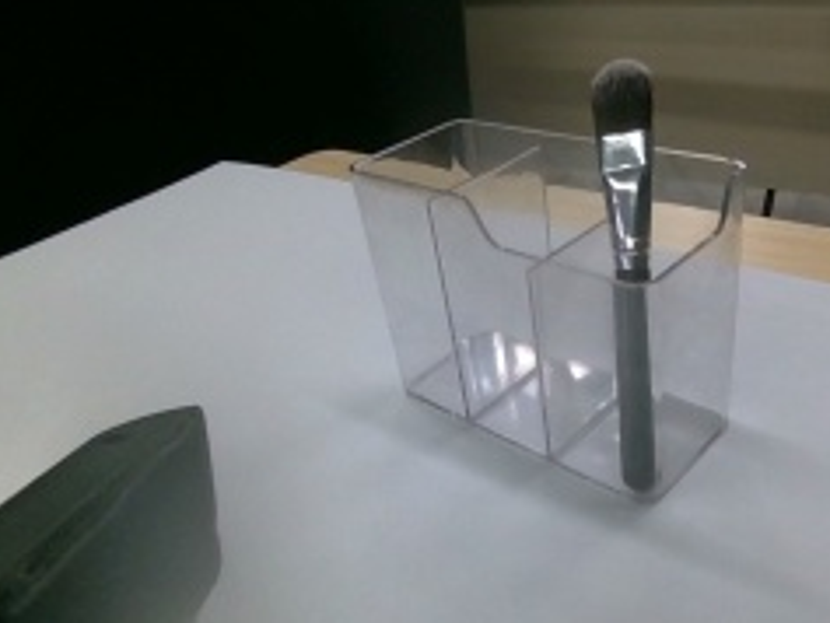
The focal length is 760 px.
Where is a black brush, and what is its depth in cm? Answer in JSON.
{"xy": [625, 78], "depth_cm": 24.7}
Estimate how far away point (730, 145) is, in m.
1.455
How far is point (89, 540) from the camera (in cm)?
6.2
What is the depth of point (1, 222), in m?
0.809
